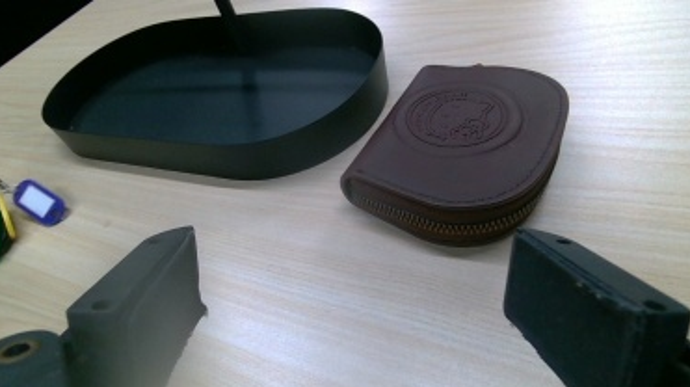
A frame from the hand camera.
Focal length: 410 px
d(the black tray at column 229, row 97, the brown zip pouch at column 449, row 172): 202 mm
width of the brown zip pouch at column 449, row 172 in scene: 83 mm
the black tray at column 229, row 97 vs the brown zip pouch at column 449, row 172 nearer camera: the brown zip pouch
